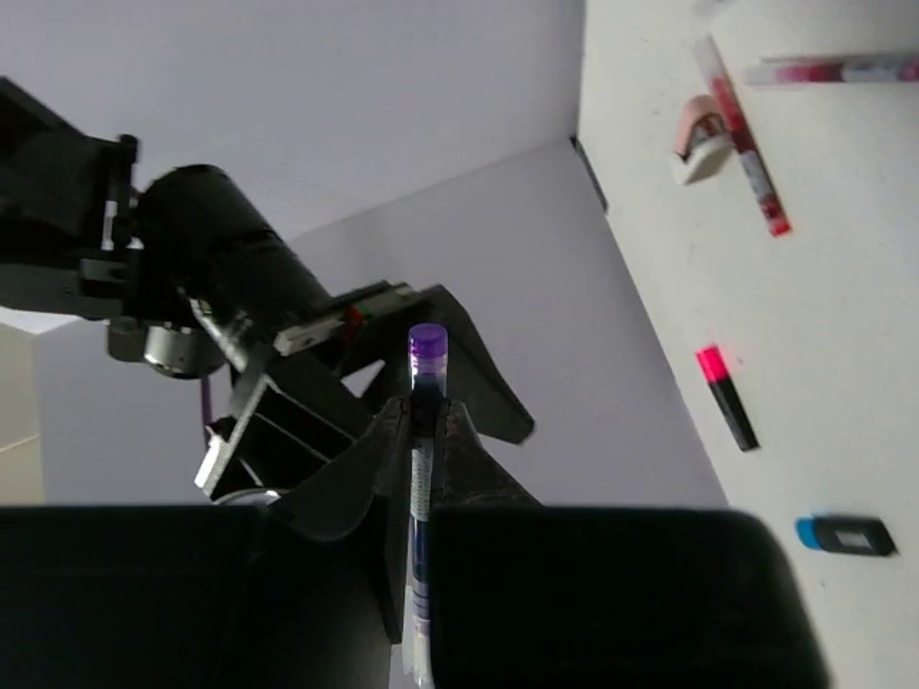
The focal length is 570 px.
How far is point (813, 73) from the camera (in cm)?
27.9
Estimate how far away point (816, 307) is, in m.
0.358
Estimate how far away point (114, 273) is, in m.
0.247
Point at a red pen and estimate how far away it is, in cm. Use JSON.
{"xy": [707, 50], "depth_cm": 37.5}
